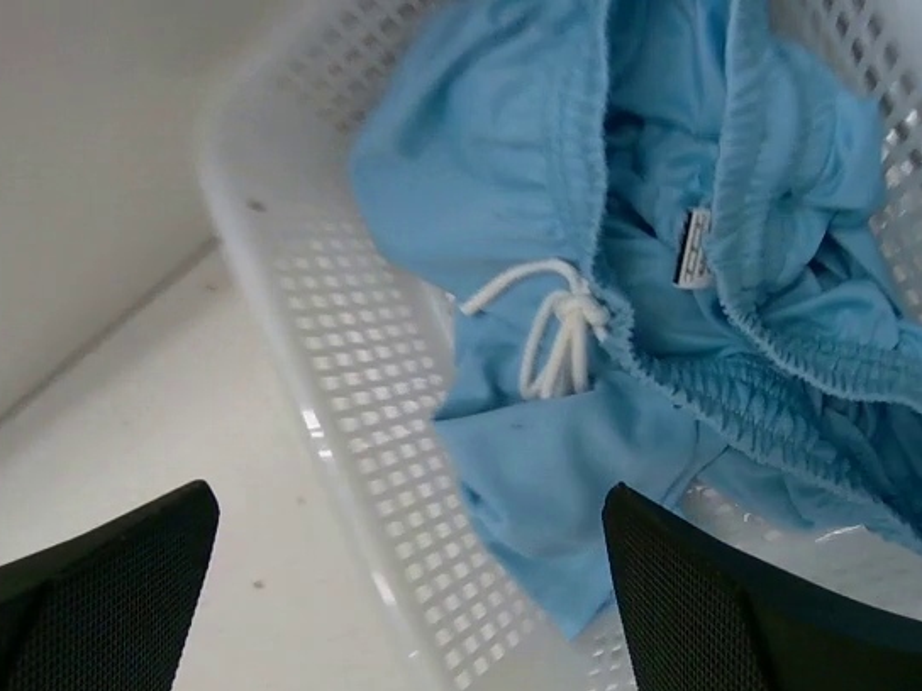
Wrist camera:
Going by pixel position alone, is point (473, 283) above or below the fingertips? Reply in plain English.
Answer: Point (473, 283) appears above the fingertips in the shot.
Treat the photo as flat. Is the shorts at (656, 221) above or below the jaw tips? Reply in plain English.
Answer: The shorts at (656, 221) appears above the jaw tips in the photo.
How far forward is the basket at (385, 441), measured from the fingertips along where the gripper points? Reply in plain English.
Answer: The basket at (385, 441): 11.0 cm.
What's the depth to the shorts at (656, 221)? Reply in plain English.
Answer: Its depth is about 26.9 cm.
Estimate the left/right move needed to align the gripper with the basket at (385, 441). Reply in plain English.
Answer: My estimate is 1.9 cm to the left.
